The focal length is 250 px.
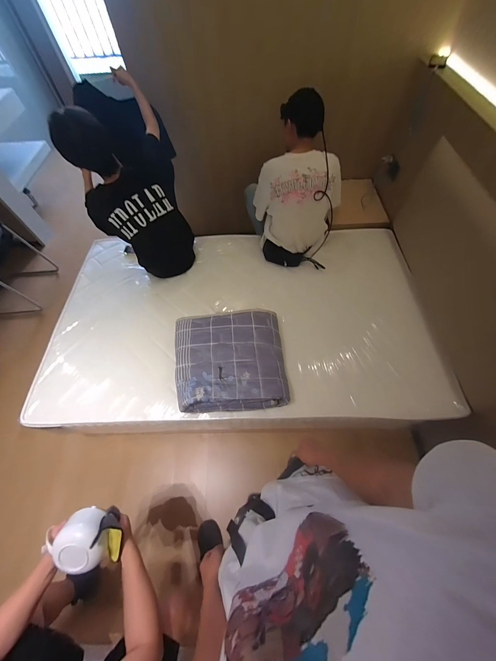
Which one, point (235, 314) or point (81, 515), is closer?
point (81, 515)

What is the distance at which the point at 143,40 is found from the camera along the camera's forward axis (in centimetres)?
127.3

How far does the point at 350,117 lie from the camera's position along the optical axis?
172.4cm

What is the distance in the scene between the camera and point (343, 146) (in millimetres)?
1849

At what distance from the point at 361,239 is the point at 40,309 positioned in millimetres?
2584

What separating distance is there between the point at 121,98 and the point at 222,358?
1458 millimetres

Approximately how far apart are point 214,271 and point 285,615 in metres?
1.44

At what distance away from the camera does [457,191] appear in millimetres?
1152

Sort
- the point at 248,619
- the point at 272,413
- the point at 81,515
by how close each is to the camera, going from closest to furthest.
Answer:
the point at 248,619 → the point at 81,515 → the point at 272,413

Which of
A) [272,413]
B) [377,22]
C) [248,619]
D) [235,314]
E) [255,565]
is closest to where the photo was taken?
[248,619]

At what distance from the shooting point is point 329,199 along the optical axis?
1.28 metres

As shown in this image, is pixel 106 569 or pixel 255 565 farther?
pixel 106 569

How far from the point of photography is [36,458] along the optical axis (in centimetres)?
147.7

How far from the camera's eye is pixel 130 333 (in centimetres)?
133.9

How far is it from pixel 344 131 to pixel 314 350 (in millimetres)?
1668

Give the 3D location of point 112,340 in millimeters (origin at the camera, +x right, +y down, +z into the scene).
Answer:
(-716, 51, 1321)

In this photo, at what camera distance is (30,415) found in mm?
1134

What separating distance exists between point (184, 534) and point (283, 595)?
1.31 meters

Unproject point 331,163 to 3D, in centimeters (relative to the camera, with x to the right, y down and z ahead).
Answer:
(40.6, -81.1, 121.1)

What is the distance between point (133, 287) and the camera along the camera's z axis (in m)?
1.56

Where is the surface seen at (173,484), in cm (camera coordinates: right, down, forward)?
(-43.1, 89.2, 144.3)

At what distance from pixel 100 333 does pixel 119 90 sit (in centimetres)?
126.0
